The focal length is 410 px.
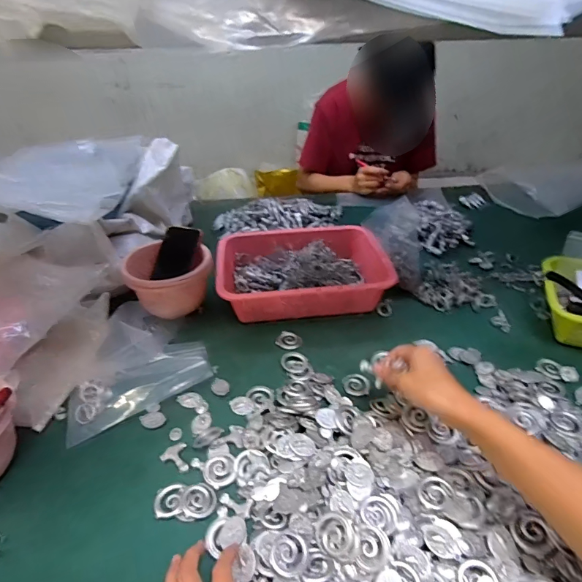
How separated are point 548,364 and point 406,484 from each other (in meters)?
0.314

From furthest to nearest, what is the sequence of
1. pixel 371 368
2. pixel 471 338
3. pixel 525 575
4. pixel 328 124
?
pixel 328 124, pixel 471 338, pixel 371 368, pixel 525 575

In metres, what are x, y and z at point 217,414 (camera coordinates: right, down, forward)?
(-0.099, 0.165, 0.549)

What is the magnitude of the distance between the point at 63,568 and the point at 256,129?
1.828m

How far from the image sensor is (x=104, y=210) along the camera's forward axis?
70.5 centimetres

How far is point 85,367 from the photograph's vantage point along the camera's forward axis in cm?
60.1

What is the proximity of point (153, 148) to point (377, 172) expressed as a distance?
1.885ft

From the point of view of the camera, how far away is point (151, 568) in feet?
1.296

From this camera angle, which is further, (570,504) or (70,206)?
(70,206)

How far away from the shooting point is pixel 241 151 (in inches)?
78.15

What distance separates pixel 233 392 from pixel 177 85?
1.719 metres

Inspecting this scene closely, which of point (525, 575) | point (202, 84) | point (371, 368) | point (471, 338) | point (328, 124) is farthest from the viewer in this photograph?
point (202, 84)

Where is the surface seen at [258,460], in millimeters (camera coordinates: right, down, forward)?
(-38, 198, 478)

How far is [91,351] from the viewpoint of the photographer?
2.028ft

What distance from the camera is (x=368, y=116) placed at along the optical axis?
50.64 inches

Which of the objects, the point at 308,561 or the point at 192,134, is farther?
the point at 192,134

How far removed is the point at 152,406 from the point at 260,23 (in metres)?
0.471

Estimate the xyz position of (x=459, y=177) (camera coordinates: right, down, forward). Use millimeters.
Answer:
(904, -610, 2193)

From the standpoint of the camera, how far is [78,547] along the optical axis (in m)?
0.414

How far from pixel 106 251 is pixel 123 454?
36.5cm

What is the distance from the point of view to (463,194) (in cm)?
114.9

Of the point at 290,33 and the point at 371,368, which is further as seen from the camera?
the point at 371,368

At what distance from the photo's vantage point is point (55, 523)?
439 millimetres
